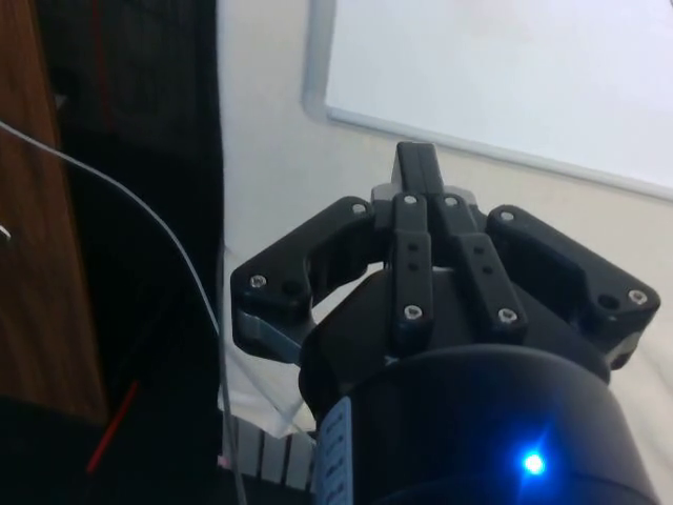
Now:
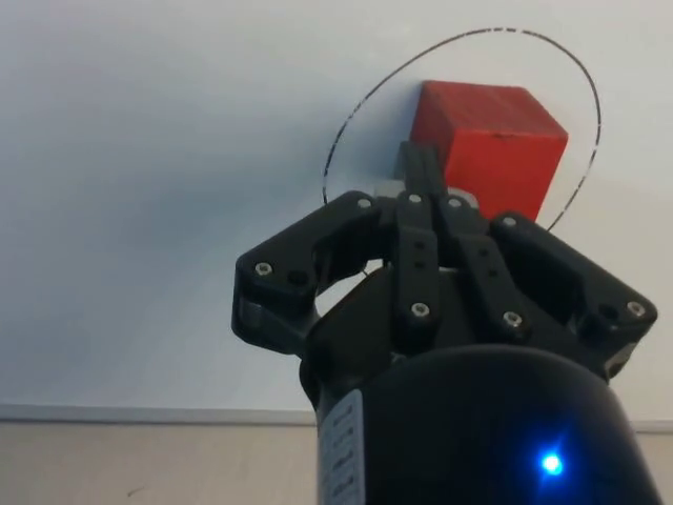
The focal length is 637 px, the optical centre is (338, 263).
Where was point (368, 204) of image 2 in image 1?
moved
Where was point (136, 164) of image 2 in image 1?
out of view
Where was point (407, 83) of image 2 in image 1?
out of view
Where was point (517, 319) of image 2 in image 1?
moved
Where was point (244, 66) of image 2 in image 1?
out of view
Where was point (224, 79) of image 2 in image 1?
out of view
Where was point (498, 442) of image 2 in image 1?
on the gripper
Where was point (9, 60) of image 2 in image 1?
out of view
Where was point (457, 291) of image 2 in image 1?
moved
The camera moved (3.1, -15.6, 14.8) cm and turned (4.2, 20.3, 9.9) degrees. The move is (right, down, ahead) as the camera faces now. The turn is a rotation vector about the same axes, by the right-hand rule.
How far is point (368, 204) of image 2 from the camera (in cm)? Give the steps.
Match in image 1: it moved, so can't triangulate
Depth by eye ≈ 19.5 cm
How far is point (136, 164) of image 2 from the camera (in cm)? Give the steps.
Match in image 1: out of view, so can't triangulate
Depth by eye ≈ 30.3 cm
